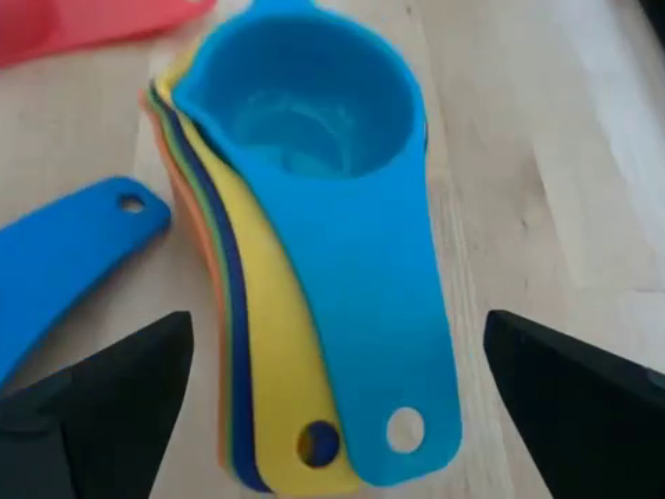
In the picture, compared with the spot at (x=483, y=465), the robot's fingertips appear higher.
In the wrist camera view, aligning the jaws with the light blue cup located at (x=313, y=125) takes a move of 0.00 meters to the left and 0.04 meters up.
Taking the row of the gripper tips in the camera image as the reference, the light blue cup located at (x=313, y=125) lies above it.
